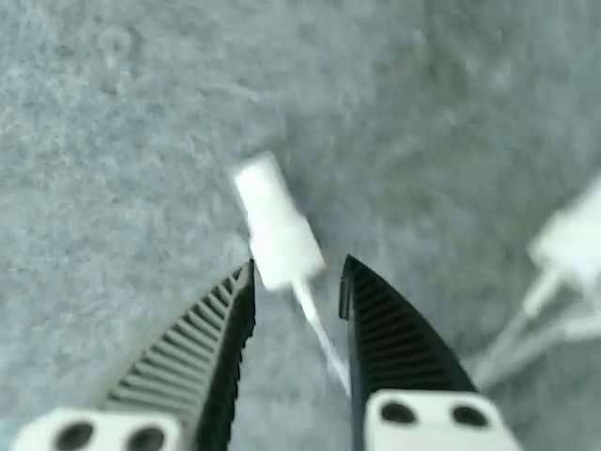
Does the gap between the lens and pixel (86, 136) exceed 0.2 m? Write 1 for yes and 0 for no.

0

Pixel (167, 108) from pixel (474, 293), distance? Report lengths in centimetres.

approx. 12.9 cm

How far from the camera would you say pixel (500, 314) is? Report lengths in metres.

approx. 0.158 m

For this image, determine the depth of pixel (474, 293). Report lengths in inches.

approx. 6.2 in

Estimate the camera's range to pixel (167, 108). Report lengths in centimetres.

approx. 14.8 cm

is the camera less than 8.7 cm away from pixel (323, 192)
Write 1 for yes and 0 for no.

0

